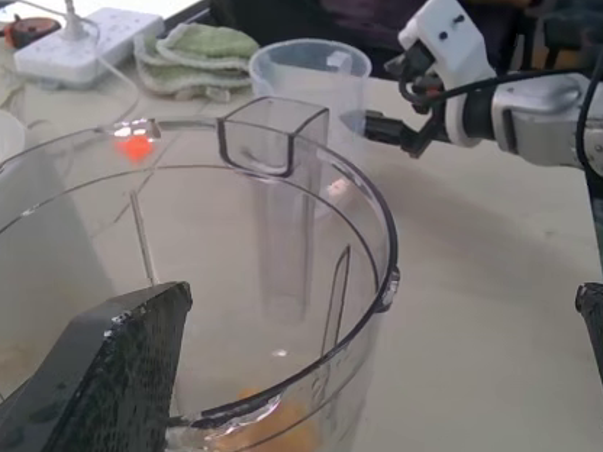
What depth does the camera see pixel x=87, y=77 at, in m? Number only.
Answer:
0.642
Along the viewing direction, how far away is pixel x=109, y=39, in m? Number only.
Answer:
0.687
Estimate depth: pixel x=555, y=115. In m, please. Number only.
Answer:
0.389
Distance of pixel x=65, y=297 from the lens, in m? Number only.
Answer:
0.226
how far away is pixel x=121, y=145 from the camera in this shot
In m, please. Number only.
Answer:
0.219
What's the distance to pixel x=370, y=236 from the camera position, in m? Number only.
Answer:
0.181
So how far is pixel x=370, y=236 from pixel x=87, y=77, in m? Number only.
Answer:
0.551
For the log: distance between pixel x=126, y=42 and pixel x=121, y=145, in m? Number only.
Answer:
0.525
